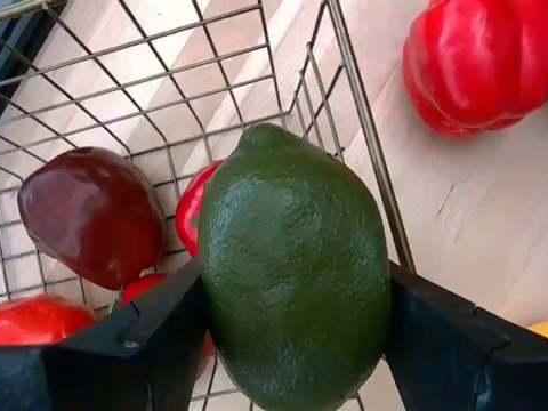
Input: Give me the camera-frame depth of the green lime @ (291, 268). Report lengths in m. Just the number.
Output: 0.079
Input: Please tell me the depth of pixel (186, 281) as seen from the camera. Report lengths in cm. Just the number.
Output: 8.4
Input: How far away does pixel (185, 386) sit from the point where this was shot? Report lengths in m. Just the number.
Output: 0.077
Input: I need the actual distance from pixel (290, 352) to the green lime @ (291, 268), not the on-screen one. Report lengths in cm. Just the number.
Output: 1.9
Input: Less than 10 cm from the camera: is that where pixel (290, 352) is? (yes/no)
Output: yes
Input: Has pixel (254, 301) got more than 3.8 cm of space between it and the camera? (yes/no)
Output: yes
